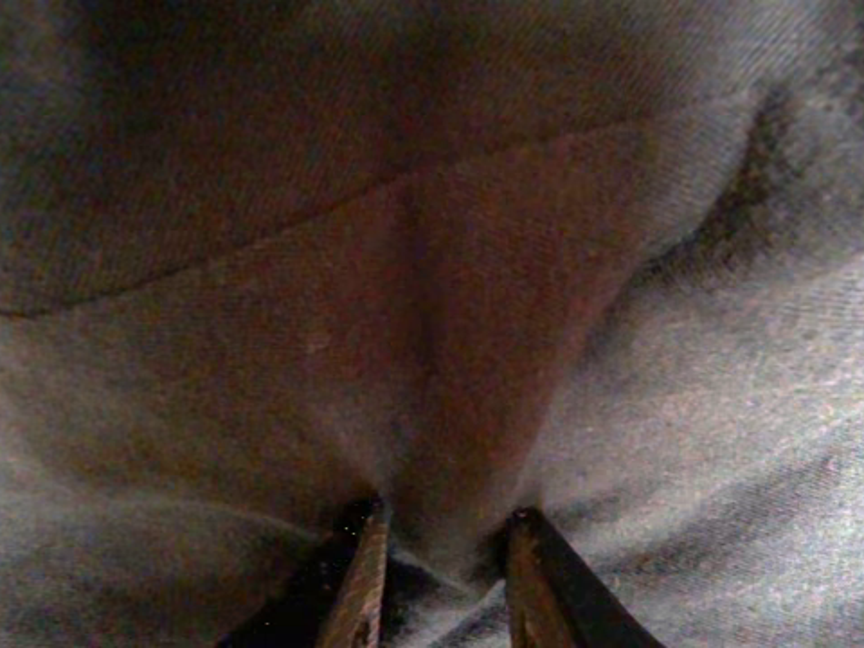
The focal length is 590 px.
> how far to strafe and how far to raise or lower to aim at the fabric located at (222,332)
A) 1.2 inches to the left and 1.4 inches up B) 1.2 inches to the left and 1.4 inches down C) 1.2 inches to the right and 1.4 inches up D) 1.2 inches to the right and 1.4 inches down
A
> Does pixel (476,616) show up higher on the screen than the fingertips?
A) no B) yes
A
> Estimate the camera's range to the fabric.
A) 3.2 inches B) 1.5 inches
A
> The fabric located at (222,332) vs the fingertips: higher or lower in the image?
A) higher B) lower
A
